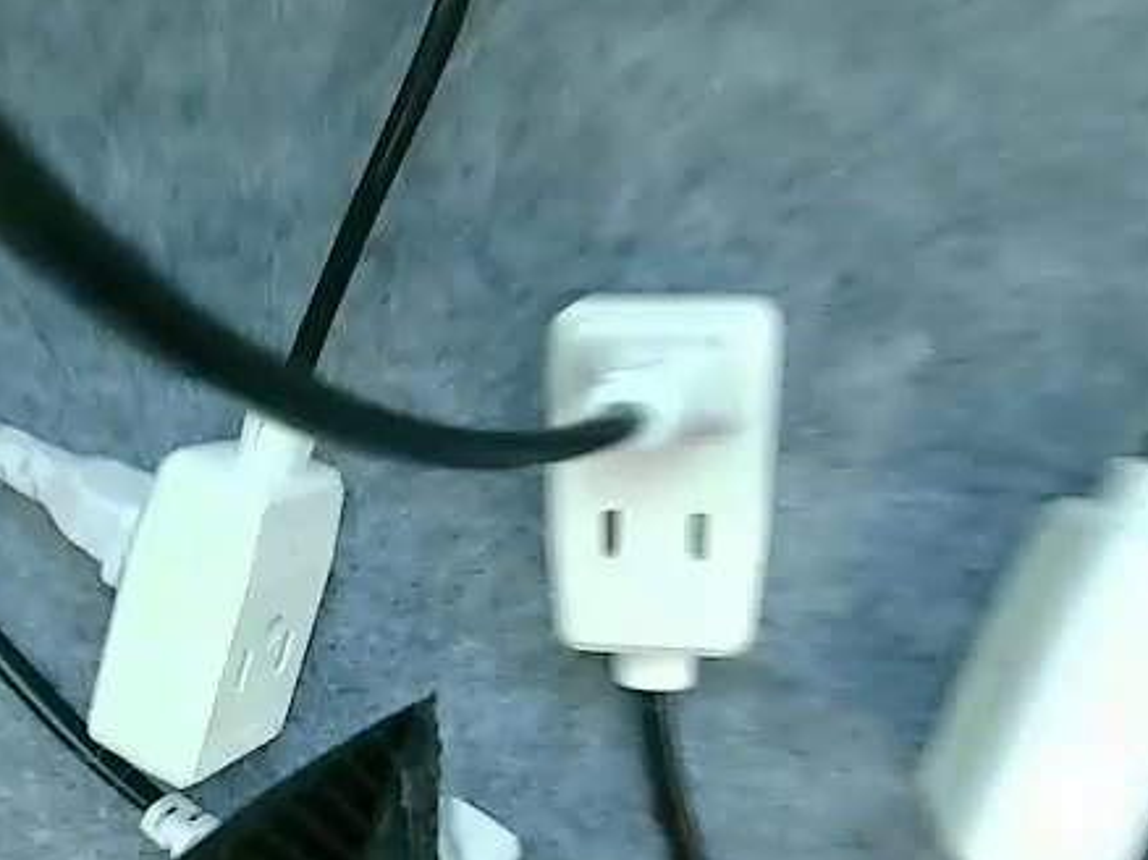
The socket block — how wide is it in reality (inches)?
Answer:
The true width of the socket block is 1.2 inches.
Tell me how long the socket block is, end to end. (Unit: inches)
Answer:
At its longest, the socket block measures roughly 2.2 inches.
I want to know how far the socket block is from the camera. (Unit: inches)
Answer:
The socket block appears at a camera distance of 6.3 inches.
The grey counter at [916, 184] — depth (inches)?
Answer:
Relative to the camera, the grey counter sits at a depth of 6.3 inches.
